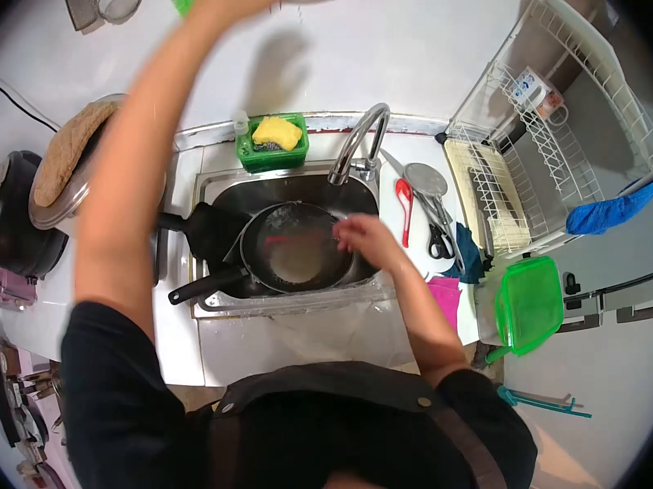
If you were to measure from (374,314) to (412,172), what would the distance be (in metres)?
0.342

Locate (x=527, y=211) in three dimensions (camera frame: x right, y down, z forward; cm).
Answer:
(58.8, -9.8, 55.0)

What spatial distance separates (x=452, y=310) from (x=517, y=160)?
507 mm

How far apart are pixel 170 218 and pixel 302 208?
431 millimetres

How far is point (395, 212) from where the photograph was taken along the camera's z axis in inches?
21.92

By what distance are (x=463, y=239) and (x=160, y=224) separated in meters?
0.682

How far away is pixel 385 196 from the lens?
0.572 m

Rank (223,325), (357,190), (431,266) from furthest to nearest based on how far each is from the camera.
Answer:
(357,190) → (431,266) → (223,325)

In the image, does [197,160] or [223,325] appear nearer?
[223,325]

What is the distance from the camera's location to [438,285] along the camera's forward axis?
1.688ft

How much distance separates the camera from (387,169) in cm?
59.3

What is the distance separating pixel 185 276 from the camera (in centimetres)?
47.2

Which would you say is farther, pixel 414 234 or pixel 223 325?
pixel 414 234

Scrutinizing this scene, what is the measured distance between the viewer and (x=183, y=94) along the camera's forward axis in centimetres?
13.7

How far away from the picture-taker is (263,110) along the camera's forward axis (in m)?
0.514

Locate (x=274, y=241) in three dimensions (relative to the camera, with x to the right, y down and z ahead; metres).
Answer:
(-0.148, -0.008, 0.701)

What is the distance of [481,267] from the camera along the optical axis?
1.778 feet

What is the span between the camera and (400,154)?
1072 millimetres

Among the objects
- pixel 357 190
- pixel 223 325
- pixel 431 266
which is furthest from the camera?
pixel 357 190

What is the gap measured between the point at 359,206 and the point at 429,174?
0.201 m

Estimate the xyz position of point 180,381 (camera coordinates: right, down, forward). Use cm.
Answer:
(-30.2, 28.7, 39.8)

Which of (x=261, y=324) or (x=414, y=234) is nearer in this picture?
(x=261, y=324)

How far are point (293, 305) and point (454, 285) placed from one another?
36.5cm
